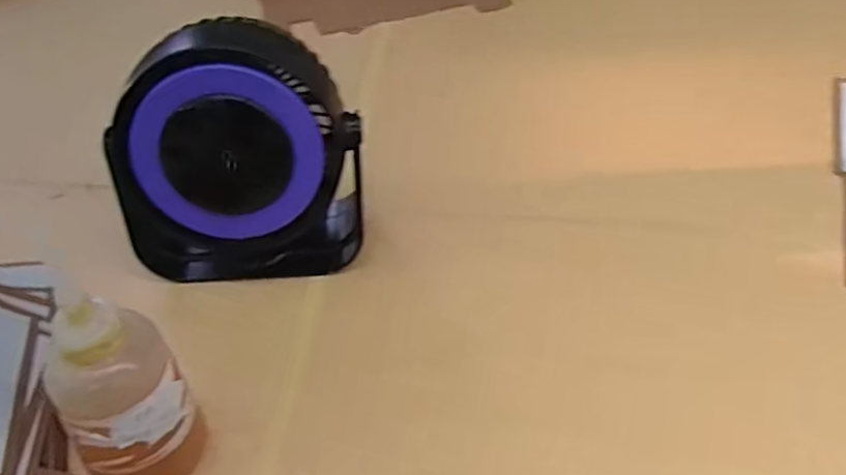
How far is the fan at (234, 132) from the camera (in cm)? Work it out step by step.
Edge pixels: (232, 15), (232, 280)
True size ≈ 16.7 cm
Size in pixels = 280 - 15 = 265 px
Focal length ≈ 700 px
Distance from the camera = focal length · true size / size in pixels = 700 · 16.7 / 265 = 44.1 cm
